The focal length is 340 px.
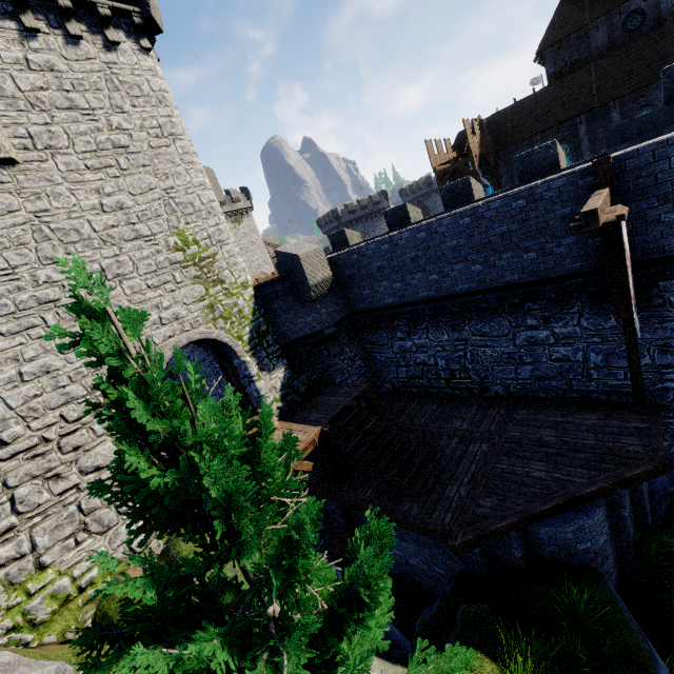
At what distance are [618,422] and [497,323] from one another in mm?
4310

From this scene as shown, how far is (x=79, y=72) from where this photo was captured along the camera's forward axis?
31.0 ft

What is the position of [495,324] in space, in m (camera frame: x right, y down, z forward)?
(5.48, -0.42, 11.66)

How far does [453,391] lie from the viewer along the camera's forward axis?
13922 millimetres

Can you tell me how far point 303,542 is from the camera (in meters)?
2.93

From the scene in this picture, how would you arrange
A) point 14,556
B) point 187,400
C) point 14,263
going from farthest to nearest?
point 14,263 → point 14,556 → point 187,400

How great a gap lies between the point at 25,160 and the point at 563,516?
1580 centimetres

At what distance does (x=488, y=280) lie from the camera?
10.7 m

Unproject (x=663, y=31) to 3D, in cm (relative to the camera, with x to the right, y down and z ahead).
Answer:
(2210, -2068, 2278)

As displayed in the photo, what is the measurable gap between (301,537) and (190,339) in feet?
30.6

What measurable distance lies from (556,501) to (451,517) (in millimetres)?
2481

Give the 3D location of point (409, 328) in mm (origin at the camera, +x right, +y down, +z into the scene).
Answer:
(2933, -364, 13703)

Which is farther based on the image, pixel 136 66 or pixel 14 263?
pixel 136 66

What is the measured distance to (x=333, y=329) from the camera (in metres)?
13.8

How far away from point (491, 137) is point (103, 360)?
114ft

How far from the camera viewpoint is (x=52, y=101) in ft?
29.4

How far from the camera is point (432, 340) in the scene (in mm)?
13508

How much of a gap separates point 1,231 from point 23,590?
8162 millimetres

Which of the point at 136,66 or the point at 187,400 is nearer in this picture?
the point at 187,400

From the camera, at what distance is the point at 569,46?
88.4 ft

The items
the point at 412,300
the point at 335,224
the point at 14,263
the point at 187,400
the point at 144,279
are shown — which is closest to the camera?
the point at 187,400

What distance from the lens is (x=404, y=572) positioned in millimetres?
11281

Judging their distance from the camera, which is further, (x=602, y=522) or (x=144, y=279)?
(x=144, y=279)
